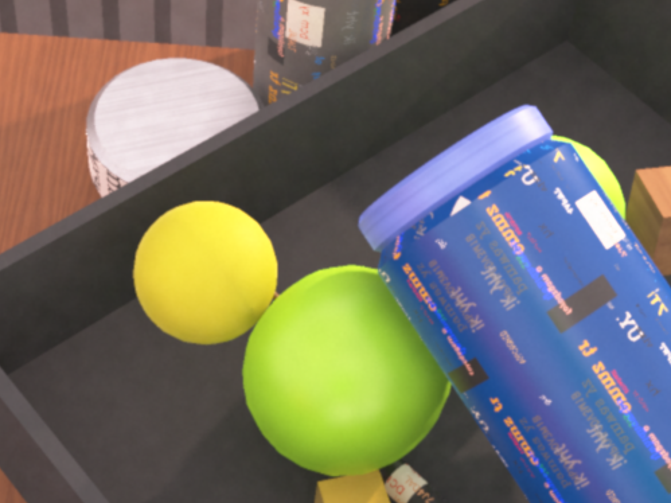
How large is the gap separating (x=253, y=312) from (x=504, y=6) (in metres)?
0.229

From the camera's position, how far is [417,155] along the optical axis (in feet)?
2.351

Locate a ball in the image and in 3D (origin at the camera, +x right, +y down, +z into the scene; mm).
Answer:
[205, 272], at (-49, 8, 548)

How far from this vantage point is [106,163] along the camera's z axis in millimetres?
660

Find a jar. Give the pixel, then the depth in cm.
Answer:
(562, 338), 48.7 cm

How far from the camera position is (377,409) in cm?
53.6

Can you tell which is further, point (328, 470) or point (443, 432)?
point (443, 432)

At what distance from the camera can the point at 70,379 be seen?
2.045ft

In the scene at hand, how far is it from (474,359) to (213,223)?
119mm

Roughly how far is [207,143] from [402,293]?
13.9 cm

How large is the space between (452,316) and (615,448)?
0.070 metres

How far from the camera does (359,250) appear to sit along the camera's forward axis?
678mm

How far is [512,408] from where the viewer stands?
19.63 inches

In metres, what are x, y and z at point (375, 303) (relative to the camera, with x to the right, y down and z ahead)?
(0.015, 0.019, 0.545)

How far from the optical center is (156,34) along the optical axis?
1215 mm

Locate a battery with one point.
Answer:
(418, 498)

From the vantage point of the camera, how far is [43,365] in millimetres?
627

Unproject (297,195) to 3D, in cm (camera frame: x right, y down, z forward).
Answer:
(-1.8, -2.7, 68.9)
